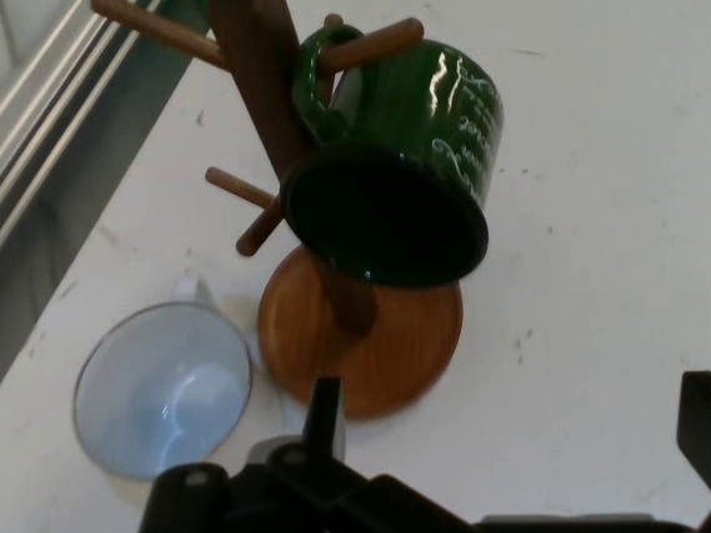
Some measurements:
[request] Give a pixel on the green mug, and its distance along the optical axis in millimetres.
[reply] x=400, y=155, 288 mm
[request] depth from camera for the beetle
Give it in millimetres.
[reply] Not in frame
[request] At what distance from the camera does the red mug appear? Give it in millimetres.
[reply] Not in this picture
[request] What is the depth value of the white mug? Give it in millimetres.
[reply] 539
